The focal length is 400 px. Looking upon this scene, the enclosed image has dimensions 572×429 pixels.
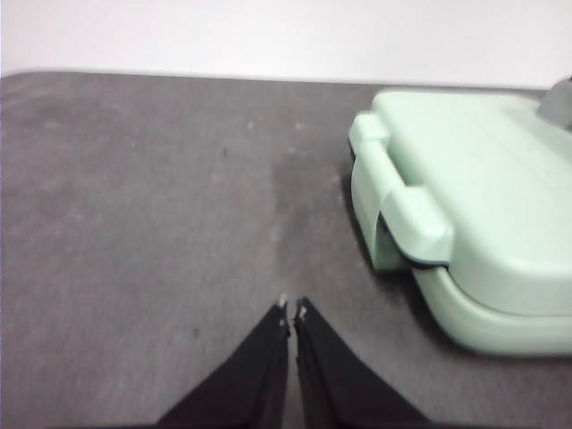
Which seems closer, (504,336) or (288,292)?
(504,336)

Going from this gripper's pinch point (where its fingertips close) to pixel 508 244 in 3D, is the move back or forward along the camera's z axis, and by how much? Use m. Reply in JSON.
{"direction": "forward", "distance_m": 0.081}

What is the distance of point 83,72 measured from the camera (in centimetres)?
66.5

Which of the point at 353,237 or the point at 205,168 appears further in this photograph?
the point at 205,168

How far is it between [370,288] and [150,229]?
18.4 centimetres

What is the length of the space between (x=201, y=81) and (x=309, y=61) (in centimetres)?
18.3

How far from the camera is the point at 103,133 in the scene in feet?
1.580

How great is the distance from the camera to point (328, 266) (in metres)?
0.312

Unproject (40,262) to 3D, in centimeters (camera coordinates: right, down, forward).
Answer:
(-18.3, 3.5, 29.7)

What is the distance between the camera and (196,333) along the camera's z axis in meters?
0.253

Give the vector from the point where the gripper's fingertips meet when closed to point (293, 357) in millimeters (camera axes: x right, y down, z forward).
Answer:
(-1, 56, 121)

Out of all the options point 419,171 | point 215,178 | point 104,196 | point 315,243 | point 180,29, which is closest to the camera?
point 419,171

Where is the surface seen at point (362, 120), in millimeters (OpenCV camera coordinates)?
(60, -82, 352)

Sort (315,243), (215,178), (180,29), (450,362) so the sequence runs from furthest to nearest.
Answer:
1. (180,29)
2. (215,178)
3. (315,243)
4. (450,362)

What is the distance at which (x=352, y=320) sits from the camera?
270 millimetres

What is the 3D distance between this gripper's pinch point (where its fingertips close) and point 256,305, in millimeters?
158

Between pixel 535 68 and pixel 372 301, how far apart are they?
661mm

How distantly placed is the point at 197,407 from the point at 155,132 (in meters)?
0.468

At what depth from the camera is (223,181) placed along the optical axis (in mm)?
407

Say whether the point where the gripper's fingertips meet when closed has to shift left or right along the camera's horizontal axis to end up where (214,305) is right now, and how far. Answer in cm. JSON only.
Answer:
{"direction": "left", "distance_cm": 5.4}

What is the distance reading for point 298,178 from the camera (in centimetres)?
42.3

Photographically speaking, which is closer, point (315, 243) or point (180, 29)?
point (315, 243)

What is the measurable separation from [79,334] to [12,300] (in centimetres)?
5.9

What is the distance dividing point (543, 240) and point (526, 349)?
0.063m

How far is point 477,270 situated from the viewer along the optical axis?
0.676 feet

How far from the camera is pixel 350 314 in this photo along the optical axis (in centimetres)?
27.4

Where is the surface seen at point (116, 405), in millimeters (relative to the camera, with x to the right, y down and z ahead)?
(-92, 100, 214)
